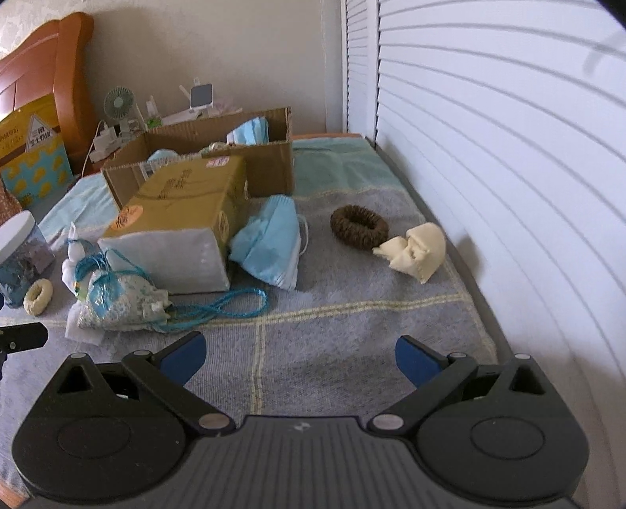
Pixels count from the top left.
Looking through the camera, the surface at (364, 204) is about 0.280 m away.
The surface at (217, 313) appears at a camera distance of 0.194 m.
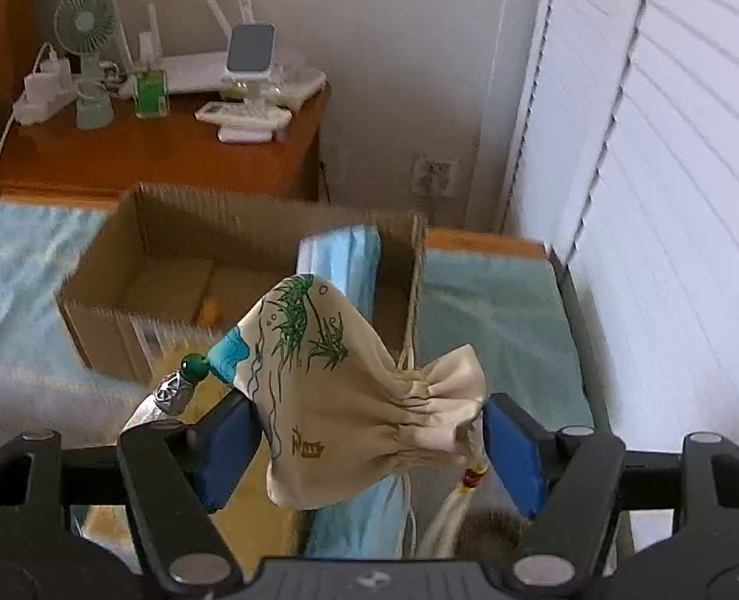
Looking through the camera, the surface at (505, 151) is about 0.991 m away.
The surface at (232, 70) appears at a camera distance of 0.728 m.
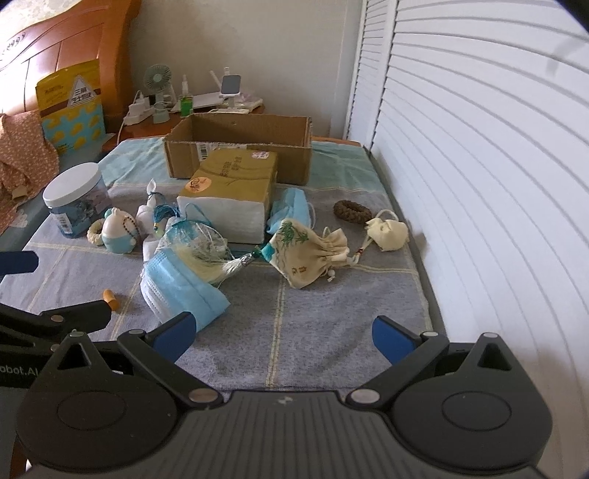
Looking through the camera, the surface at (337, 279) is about 0.273 m away.
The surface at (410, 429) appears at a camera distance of 0.041 m.
